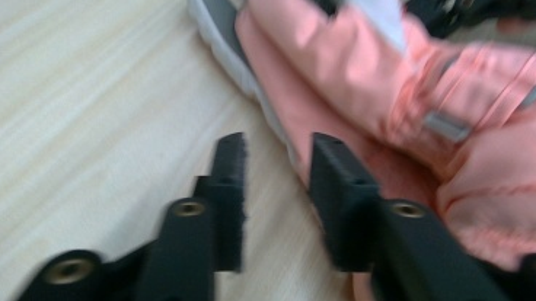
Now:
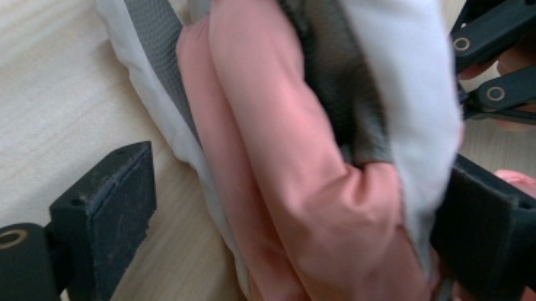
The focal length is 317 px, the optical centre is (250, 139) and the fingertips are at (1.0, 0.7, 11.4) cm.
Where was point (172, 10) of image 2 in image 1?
[233, 5]
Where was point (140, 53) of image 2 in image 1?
[217, 33]
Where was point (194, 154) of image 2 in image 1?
[254, 85]
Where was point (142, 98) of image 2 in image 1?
[220, 61]
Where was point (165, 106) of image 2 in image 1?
[233, 60]
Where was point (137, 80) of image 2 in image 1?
[216, 51]
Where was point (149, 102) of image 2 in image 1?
[224, 62]
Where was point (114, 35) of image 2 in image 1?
[201, 27]
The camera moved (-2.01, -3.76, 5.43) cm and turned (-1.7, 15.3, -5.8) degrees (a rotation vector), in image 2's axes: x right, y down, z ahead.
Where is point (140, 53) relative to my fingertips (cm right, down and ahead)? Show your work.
Match in image 1: (217, 33)
Lens distortion: small
Without the rotation = (217, 33) rotated by (1.7, -15.3, 5.8) degrees = (139, 8)
Parallax in y = 8 - 53 = -45 px
Pixels from centre = 8 - 139 = -131 px
Depth = (focal length * move down - pixels from centre * move ahead) / parallax = (317 * (-3.76) - (-131) * 5.43) / (-45) = (-1191.92 - (-711.33)) / (-45) = -480.59 / (-45) = 10.7 cm
Right of the camera = (x - centre x) * depth / focal length = (140 - 250) * 10.7 / 317 = -3.7 cm
Down from the camera = (y - centre y) * depth / focal length = (53 - 139) * 10.7 / 317 = -2.9 cm
From the fingertips = (right, down, depth) - fingertips = (-3.7, -2.9, 10.7) - (1.0, 0.7, 11.4) = (-4.7, -3.6, -0.7) cm
Between the fingers? no
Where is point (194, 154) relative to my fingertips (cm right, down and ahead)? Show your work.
Match in image 1: (254, 85)
Lens distortion: small
Without the rotation = (254, 85) rotated by (1.7, -15.3, 5.8) degrees = (174, 70)
Parallax in y = 70 - 154 = -84 px
Pixels from centre = 70 - 139 = -69 px
Depth = (focal length * move down - pixels from centre * move ahead) / parallax = (317 * (-3.76) - (-69) * 5.43) / (-84) = (-1191.92 - (-374.67)) / (-84) = -817.25 / (-84) = 9.7 cm
Right of the camera = (x - centre x) * depth / focal length = (194 - 250) * 9.7 / 317 = -1.7 cm
Down from the camera = (y - centre y) * depth / focal length = (154 - 139) * 9.7 / 317 = 0.5 cm
From the fingertips = (right, down, depth) - fingertips = (-1.7, 0.5, 9.7) - (1.0, 0.7, 11.4) = (-2.7, -0.2, -1.7) cm
Between the fingers? maybe
